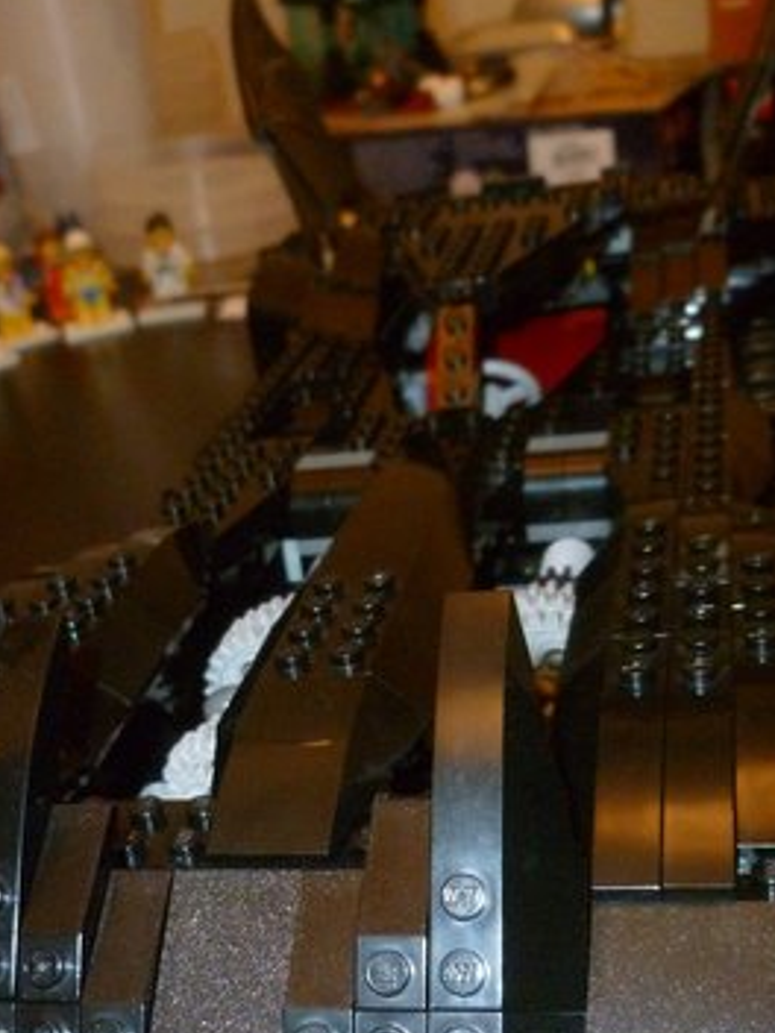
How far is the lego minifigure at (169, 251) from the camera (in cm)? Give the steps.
Edges: (163, 212), (163, 303)
True size ≈ 4.4 cm
Apparent size = 303 - 212 = 91 px
Focal length ≈ 1520 px
Distance from the camera = focal length × true size / apparent size = 1520 × 4.4 / 91 = 73.5 cm
